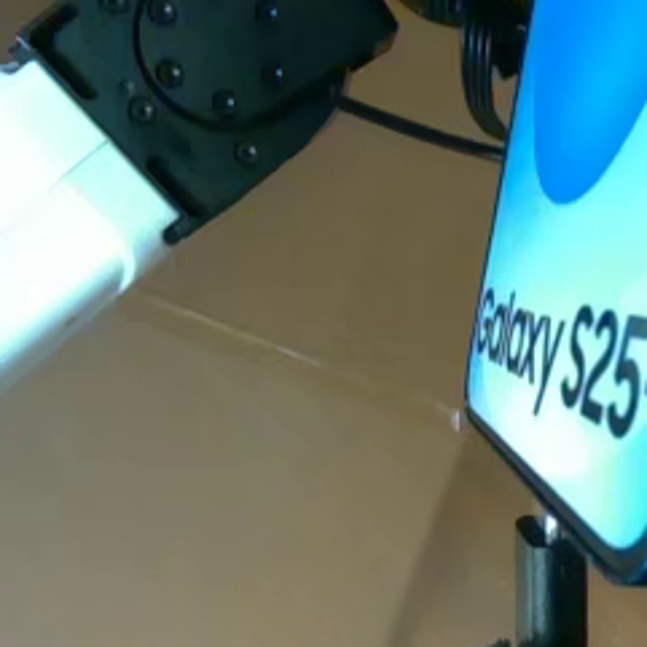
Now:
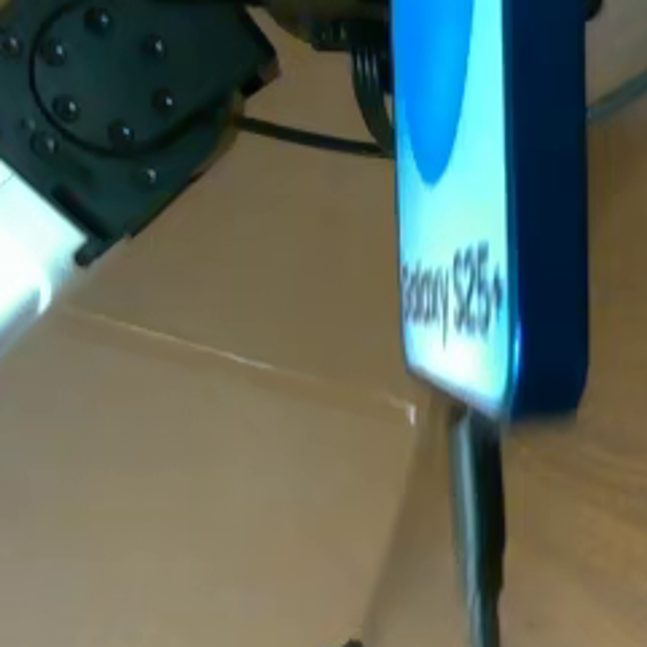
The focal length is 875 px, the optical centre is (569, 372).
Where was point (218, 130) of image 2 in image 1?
[328, 109]
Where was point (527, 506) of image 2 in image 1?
hidden
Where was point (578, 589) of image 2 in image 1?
[627, 604]
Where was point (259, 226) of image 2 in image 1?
[321, 224]
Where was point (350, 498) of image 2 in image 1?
[390, 500]
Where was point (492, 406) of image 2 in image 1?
moved
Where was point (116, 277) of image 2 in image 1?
[179, 264]
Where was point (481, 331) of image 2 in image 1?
moved
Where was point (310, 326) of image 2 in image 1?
[363, 325]
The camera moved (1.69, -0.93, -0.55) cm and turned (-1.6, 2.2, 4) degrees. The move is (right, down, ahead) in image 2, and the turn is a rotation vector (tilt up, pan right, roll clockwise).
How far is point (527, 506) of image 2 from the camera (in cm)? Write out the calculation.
Match in image 1: hidden, so can't triangulate
Depth by eye ≈ 60.7 cm
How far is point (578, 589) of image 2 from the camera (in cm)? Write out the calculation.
Match in image 1: (627, 604)
Lens distortion: small
Without the rotation = (627, 604) rotated by (1.6, -2.2, -4) degrees = (608, 574)
Parallax in x = 608 - 578 = 30 px
Pixels from centre = 608 - 569 = 39 px
Depth = (focal length · move right - pixels from centre · move ahead) / parallax = (875 · 1.69 - 39 · (-0.55)) / 30 = (1478.75 - (-21.45)) / 30 = 1500.2 / 30 = 50.0 cm
